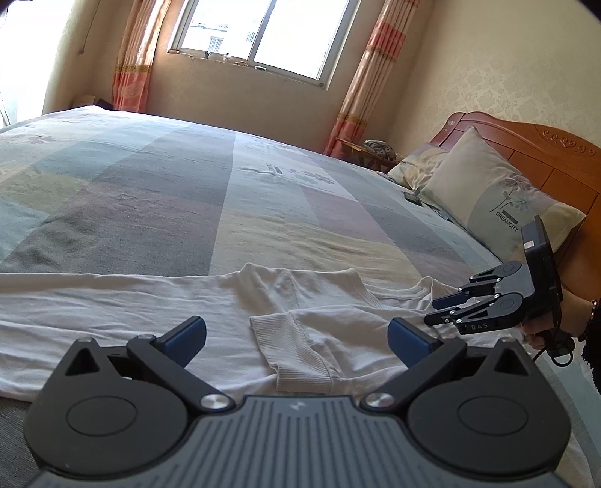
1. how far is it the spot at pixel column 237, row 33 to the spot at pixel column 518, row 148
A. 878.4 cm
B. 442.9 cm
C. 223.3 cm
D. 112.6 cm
C.
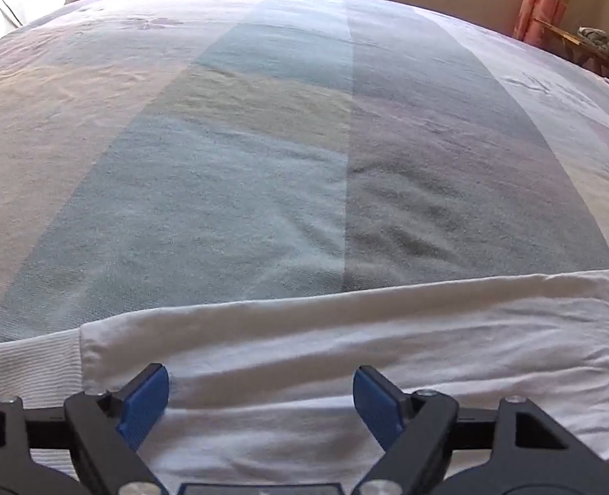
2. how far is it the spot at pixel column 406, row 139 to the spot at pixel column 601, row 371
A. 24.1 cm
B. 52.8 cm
A.
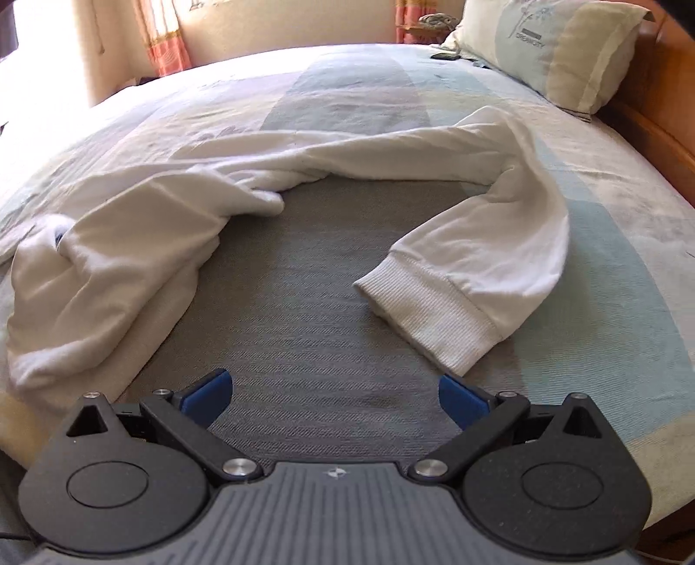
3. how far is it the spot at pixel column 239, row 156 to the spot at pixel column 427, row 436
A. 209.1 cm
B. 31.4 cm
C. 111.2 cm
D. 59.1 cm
B.
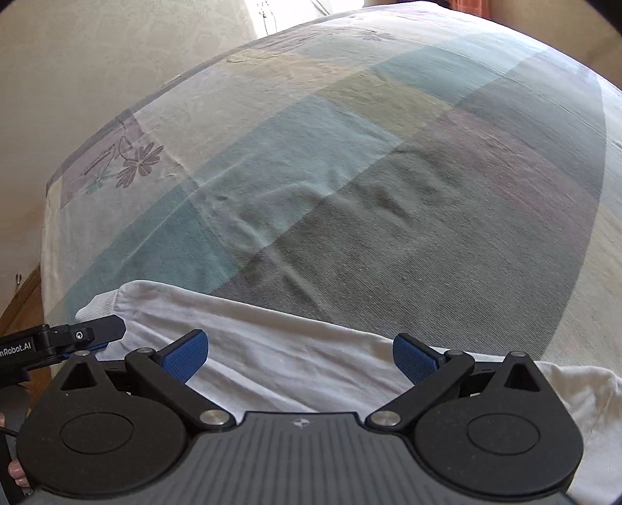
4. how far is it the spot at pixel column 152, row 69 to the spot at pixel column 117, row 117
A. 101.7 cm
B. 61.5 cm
B.
